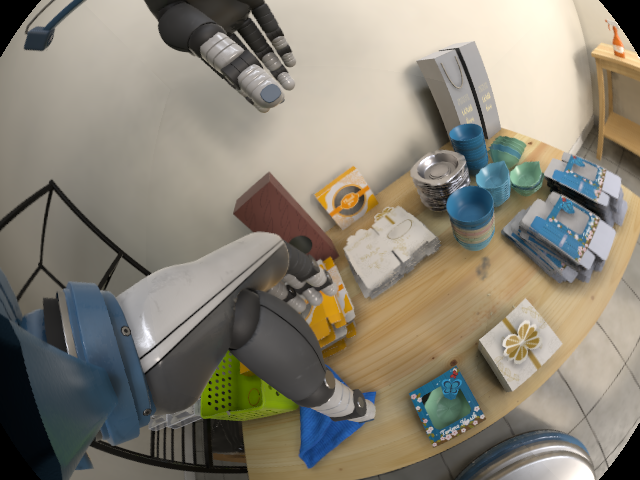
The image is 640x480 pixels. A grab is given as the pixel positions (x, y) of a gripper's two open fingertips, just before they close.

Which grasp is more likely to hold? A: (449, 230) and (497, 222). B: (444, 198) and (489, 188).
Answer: A

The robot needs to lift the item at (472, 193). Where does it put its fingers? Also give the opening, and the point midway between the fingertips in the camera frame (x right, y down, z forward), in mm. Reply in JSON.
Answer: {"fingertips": [[449, 230], [497, 223]], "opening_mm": 90, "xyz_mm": [262, -22, 316]}

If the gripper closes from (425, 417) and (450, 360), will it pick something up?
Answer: No

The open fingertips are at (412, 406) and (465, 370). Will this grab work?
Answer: Yes

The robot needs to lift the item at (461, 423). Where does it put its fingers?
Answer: [[419, 421], [476, 389]]

